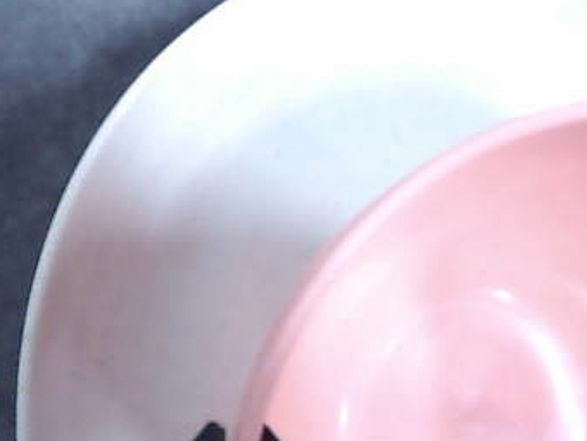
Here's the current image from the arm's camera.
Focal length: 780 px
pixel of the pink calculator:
Pink calculator not visible.
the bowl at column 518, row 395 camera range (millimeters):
169
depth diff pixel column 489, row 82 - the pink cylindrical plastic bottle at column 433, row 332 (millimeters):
Not in this picture.
